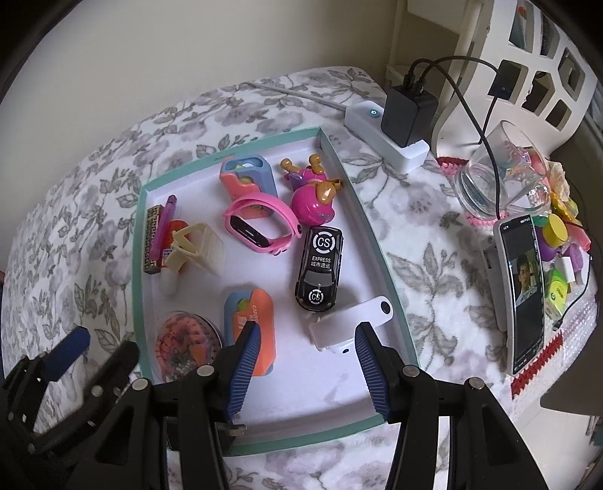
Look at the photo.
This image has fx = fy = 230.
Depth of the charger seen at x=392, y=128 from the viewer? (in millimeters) 212 millimeters
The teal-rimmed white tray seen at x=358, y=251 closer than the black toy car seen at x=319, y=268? no
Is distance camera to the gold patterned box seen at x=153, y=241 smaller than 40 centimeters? yes
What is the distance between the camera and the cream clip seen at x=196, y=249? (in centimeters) 16.9 centimeters
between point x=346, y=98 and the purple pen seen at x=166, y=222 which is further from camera point x=346, y=98
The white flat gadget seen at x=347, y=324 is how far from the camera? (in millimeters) 151 millimeters
